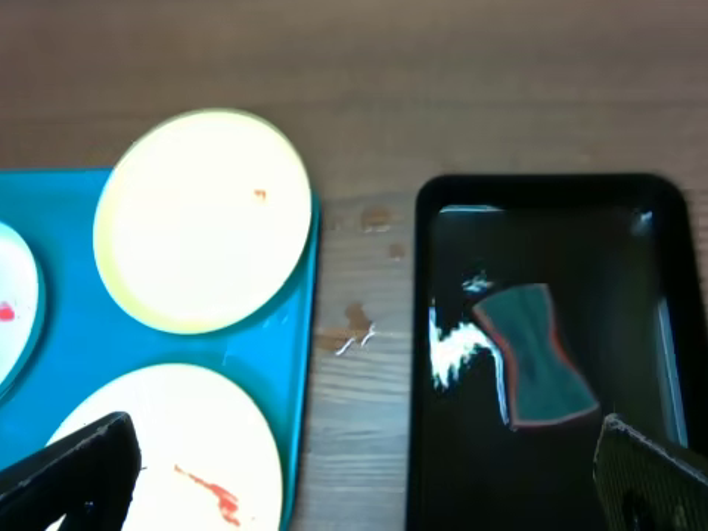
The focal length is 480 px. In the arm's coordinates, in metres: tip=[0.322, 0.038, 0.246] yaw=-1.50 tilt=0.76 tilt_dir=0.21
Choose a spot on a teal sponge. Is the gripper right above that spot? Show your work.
Teal sponge: at (531, 354)
Where the gripper would land: (410, 427)
Error right in the image ≈ 0.080 m
Error up in the image ≈ 0.045 m
Image right, in the arm's axes = (cos(yaw), sin(yaw)) = (cos(-1.50), sin(-1.50)) = (0.071, -0.997)
Image up, in the arm's axes = (-sin(yaw), cos(yaw)) = (0.997, 0.071)
Move = error right · image right + error up · image up = 0.080 · (0.071, -0.997) + 0.045 · (0.997, 0.071) = (0.051, -0.077) m
Goal = tip + move = (0.322, 0.038) + (0.051, -0.077) = (0.373, -0.039) m
Distance to move = √(0.051² + (-0.077)²) = 0.092 m
Lined up (within 0.02 m)? 0.092 ≥ 0.02, so no
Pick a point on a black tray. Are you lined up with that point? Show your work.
Black tray: at (457, 428)
Where the gripper would land: (410, 427)
Error right in the image ≈ 0.032 m
Error up in the image ≈ -0.001 m
Image right, in the arm's axes = (cos(yaw), sin(yaw)) = (cos(-1.50), sin(-1.50)) = (0.071, -0.997)
Image up, in the arm's axes = (-sin(yaw), cos(yaw)) = (0.997, 0.071)
Move = error right · image right + error up · image up = 0.032 · (0.071, -0.997) + (-0.001) · (0.997, 0.071) = (0.001, -0.032) m
Goal = tip + move = (0.322, 0.038) + (0.001, -0.032) = (0.323, 0.006) m
Distance to move = √(0.001² + (-0.032)²) = 0.032 m
Lined up (within 0.02 m)? 0.032 ≥ 0.02, so no
